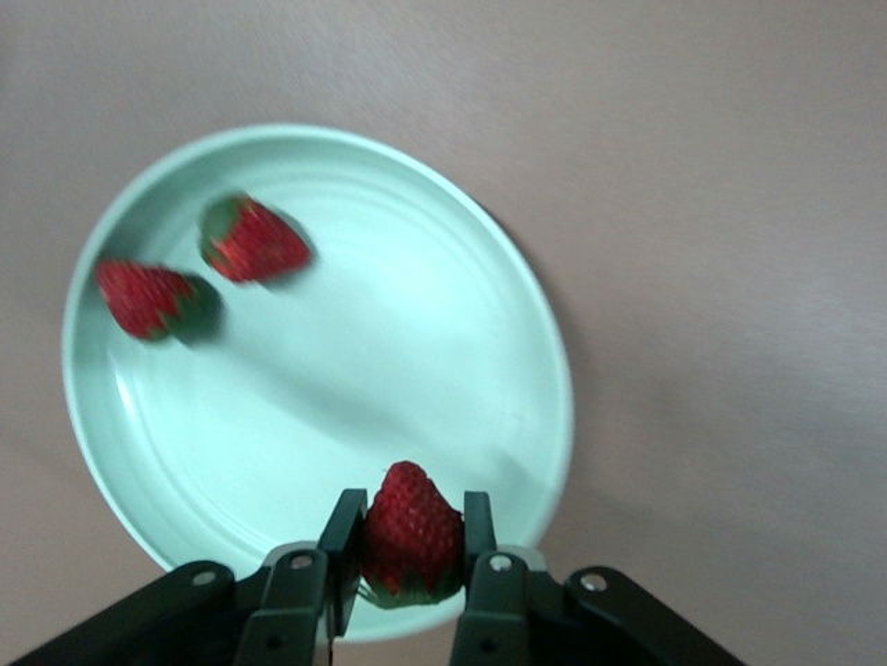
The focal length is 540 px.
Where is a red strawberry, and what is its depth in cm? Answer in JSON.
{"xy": [410, 527], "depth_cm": 13.8}
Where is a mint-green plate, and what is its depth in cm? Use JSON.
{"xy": [458, 333], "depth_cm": 20.5}
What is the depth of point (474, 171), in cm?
19.7
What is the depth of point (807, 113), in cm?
17.5
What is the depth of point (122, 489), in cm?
22.8
